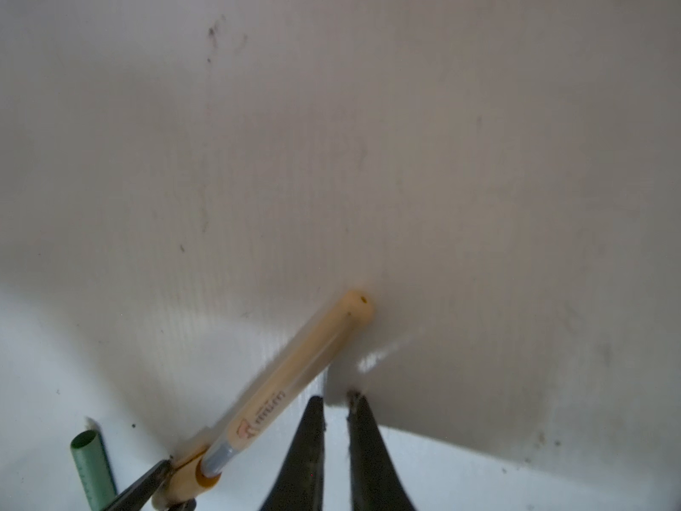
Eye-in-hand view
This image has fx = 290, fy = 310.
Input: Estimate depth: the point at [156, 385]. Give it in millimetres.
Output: ~134 millimetres
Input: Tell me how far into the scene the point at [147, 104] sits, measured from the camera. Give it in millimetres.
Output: ~89 millimetres
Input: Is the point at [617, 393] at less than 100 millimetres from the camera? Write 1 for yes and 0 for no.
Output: 1
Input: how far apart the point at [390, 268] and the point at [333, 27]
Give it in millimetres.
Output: ~57 millimetres
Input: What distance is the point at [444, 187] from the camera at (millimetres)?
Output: ~67 millimetres
